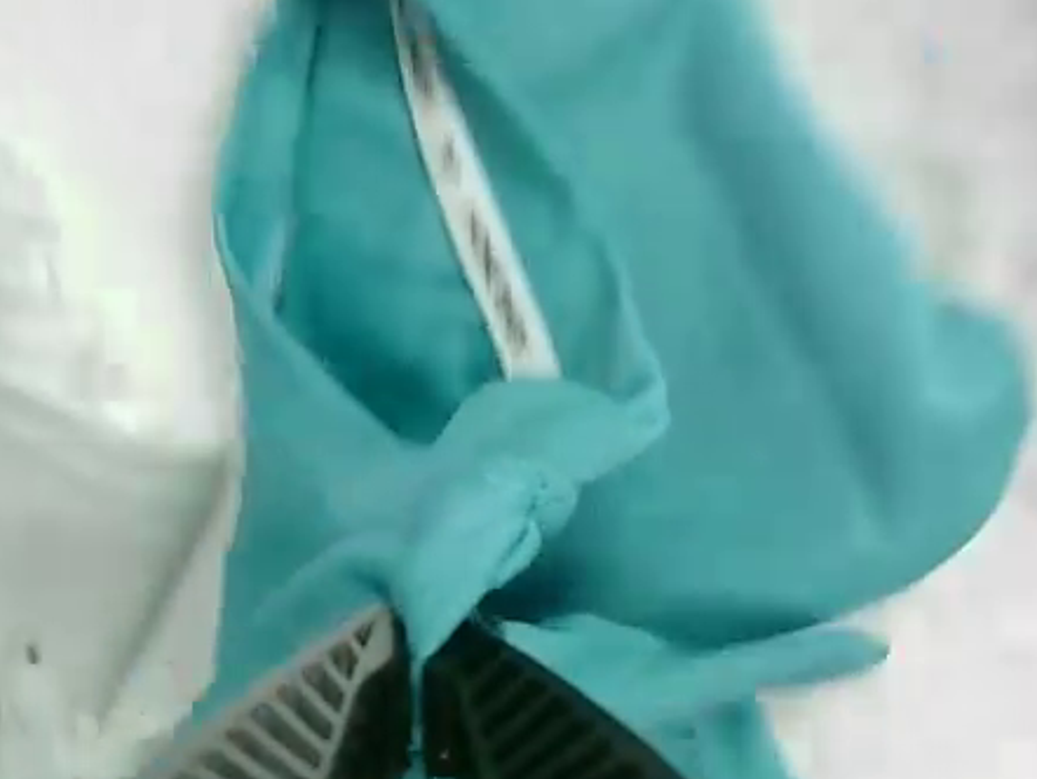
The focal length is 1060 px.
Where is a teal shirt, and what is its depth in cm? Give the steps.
Pixel: (780, 425)
Endpoints: (220, 244), (1020, 427)
Size in the image = √((1020 − 220)² + (427 − 244)²) = 821 px
Real size ≈ 15.5 cm
Depth = focal length × real size ÷ size in the image = 1060 × 15.5 ÷ 821 = 20.0 cm
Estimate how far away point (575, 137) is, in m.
0.20
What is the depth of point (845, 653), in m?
0.21
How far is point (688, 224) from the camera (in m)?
0.20
